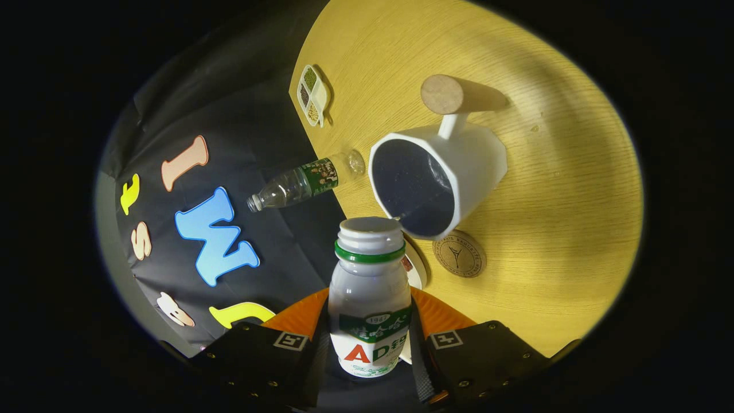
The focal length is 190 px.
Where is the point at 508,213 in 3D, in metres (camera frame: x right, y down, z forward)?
(0.132, 0.000, 0.148)

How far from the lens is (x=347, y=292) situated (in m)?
0.096

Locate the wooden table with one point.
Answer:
(562,189)

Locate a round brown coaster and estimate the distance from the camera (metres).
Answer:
(459, 253), 0.223 metres

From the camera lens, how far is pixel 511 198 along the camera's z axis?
0.454 ft

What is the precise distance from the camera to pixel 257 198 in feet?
0.867

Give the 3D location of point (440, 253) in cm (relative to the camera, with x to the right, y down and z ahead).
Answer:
(10.0, 6.6, 25.9)

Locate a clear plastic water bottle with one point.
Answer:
(307,179)

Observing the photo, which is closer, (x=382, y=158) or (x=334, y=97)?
(x=382, y=158)

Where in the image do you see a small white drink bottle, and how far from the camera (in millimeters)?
(370, 287), 93 millimeters

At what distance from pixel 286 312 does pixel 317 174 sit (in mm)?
252

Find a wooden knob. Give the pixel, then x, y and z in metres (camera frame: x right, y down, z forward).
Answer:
(443, 95), at (0.028, -0.054, 0.057)

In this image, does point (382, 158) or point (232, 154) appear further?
point (232, 154)

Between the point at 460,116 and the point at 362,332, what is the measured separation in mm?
146

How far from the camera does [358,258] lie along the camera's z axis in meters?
0.092

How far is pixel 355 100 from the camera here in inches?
9.99

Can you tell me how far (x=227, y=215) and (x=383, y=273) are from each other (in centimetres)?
68.0

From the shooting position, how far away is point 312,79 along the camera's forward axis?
1.022 ft

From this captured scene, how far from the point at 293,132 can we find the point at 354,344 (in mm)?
792

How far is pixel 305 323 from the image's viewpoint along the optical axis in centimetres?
8.3

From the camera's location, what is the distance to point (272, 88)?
62.3 centimetres

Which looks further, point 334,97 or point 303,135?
point 303,135

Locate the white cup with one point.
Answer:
[435,178]
